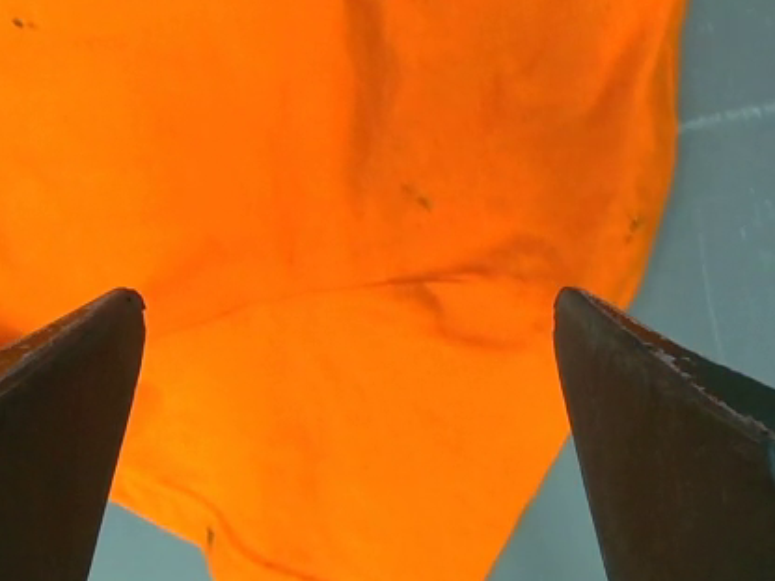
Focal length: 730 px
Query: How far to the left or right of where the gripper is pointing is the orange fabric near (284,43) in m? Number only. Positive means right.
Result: -0.022
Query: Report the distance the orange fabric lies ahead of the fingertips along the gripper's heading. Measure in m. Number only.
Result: 0.109
